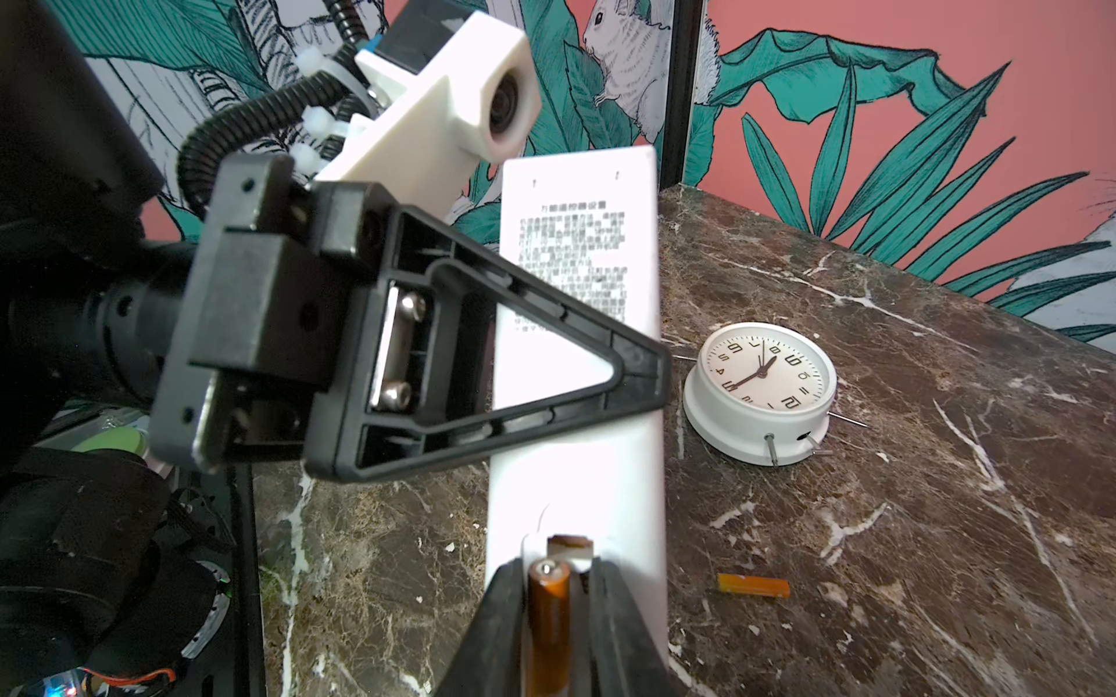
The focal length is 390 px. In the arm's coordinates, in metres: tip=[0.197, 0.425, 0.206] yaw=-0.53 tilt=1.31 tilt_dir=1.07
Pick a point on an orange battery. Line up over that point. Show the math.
Orange battery: at (738, 584)
Going straight down, the gripper lands at: (548, 584)
Error right in the picture ≈ 0.105 m
Error up in the picture ≈ 0.062 m
Picture right, in the arm's axes = (cos(yaw), sin(yaw)) = (cos(-0.53), sin(-0.53)) = (0.863, -0.506)
Picture up, in the arm's axes = (-sin(yaw), cos(yaw)) = (0.506, 0.863)
Move = error right × picture right + error up × picture up = 0.105 × (0.863, -0.506) + 0.062 × (0.506, 0.863) = (0.122, 0.000) m
Target = tip + move = (0.197, 0.425) + (0.122, 0.000) = (0.319, 0.425) m
Distance to move = √(0.122² + 0.000²) = 0.122 m
Lined up before the move (within 0.02 m)? 0.122 ≥ 0.02, so no
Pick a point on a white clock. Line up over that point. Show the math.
White clock: at (761, 381)
Going straight down, the gripper lands at: (548, 584)
Error right in the picture ≈ 0.159 m
Error up in the picture ≈ 0.191 m
Picture right, in the arm's axes = (cos(yaw), sin(yaw)) = (cos(-0.53), sin(-0.53)) = (0.863, -0.506)
Picture up, in the arm's axes = (-sin(yaw), cos(yaw)) = (0.506, 0.863)
Move = error right × picture right + error up × picture up = 0.159 × (0.863, -0.506) + 0.191 × (0.506, 0.863) = (0.234, 0.084) m
Target = tip + move = (0.197, 0.425) + (0.234, 0.084) = (0.431, 0.509) m
Distance to move = √(0.234² + 0.084²) = 0.249 m
Lined up before the move (within 0.02 m)? 0.249 ≥ 0.02, so no
